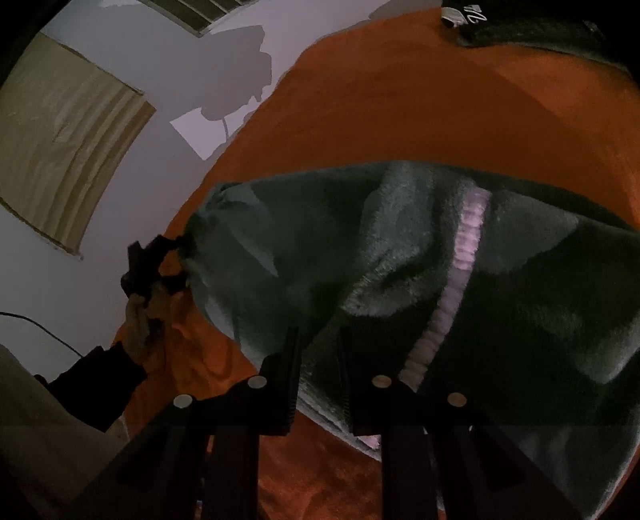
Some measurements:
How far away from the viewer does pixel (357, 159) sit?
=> Approximately 11.2 in
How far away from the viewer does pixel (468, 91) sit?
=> Approximately 8.3 in
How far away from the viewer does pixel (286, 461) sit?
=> Approximately 6.9 in
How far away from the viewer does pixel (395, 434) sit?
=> Approximately 2.2 in
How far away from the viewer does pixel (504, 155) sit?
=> Approximately 6.4 in
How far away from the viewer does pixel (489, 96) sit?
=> Approximately 7.4 in
